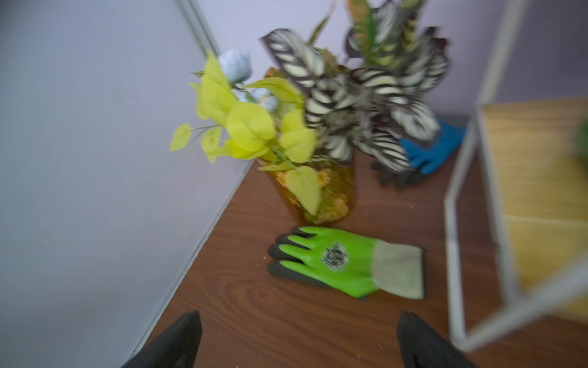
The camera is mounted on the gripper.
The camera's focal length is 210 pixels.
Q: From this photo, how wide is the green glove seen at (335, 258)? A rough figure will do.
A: About 3 inches, judging by the image.
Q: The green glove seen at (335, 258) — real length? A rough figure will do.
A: Maybe 9 inches.
